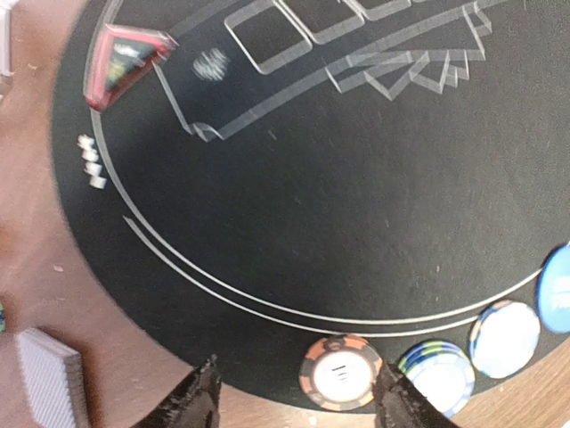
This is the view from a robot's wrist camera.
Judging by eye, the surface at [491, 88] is 5 in from the camera.
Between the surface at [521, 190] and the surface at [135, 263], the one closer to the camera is the surface at [521, 190].
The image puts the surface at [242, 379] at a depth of 6 in.
